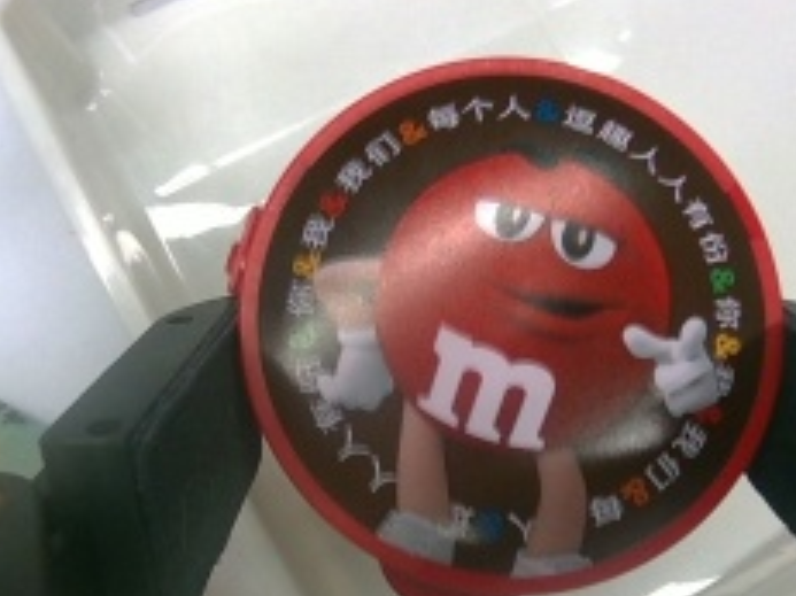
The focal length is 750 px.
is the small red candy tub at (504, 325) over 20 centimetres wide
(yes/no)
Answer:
No
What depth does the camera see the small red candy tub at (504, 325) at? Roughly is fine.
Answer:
About 0.09 metres
